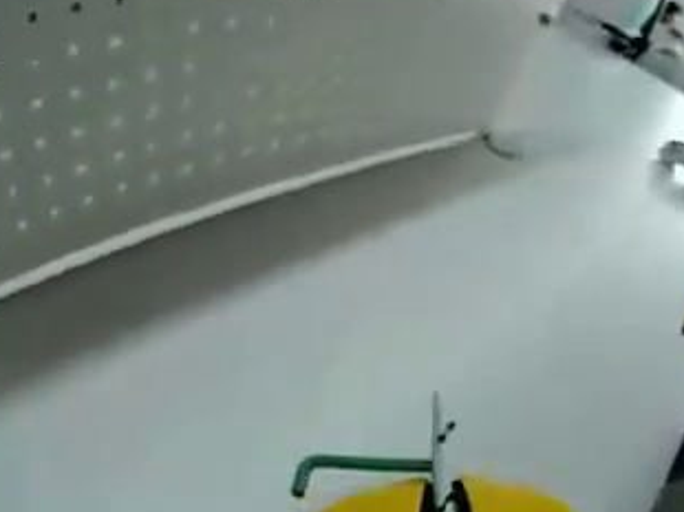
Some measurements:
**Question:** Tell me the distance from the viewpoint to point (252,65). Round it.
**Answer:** 31 centimeters

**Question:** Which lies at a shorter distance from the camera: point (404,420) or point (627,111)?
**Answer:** Point (404,420)

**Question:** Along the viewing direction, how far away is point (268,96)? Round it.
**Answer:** 33 centimeters

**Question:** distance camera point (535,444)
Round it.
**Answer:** 26 centimeters

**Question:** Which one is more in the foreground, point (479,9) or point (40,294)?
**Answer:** Point (40,294)

